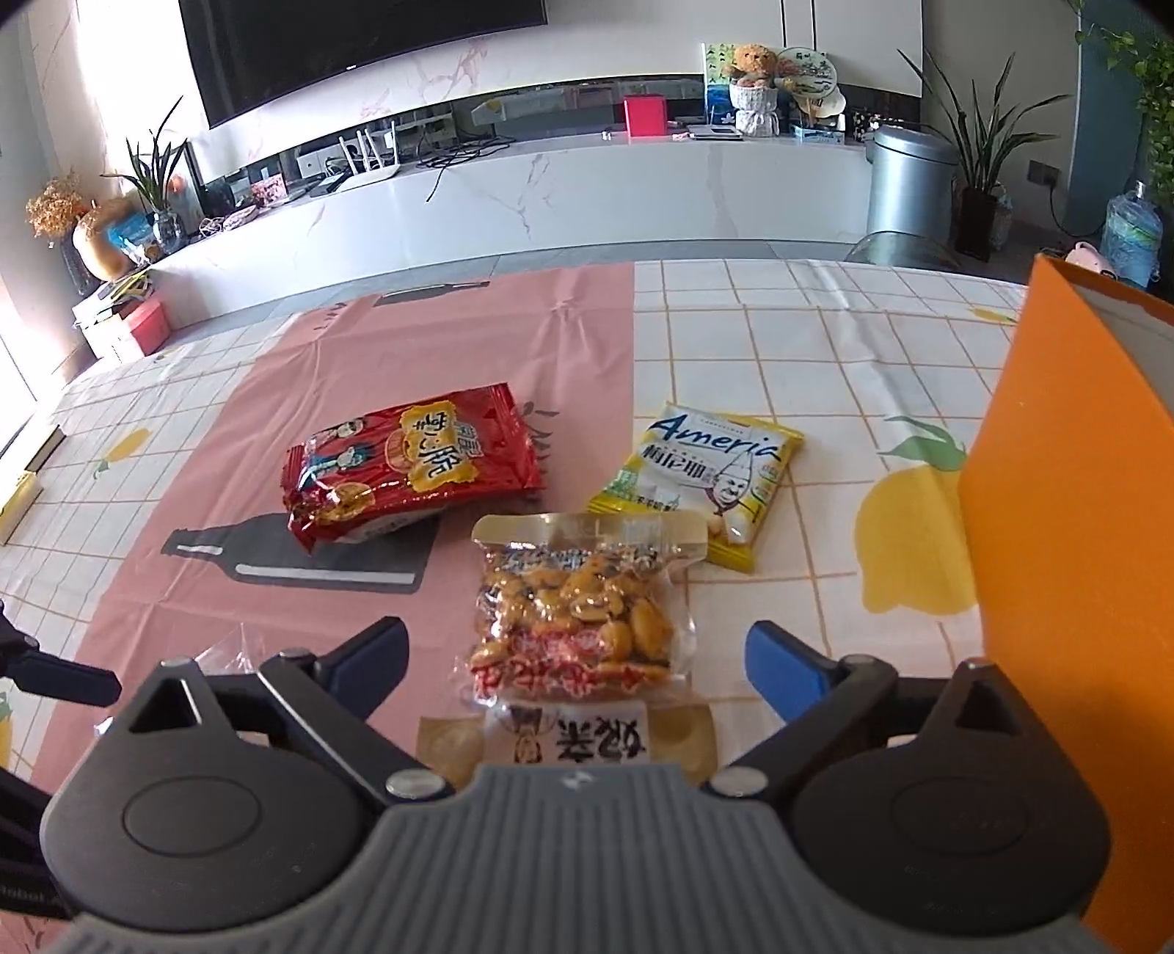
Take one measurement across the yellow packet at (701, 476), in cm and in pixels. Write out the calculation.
True span ~ 6.1 cm
Endpoints: (635, 450), (771, 503)
Span in the image = sqrt((771 - 635)**2 + (503 - 450)**2) = 146 px
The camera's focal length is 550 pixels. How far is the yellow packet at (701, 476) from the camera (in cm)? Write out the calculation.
Distance from the camera = focal length * true span / span in the image = 550 * 6.1 / 146 = 23.0 cm
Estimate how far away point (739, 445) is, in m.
0.233
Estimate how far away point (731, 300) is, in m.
0.346
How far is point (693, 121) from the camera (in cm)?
140.5
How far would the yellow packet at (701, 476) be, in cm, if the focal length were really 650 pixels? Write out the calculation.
Distance from the camera = focal length * true span / span in the image = 650 * 6.1 / 146 = 27.2 cm
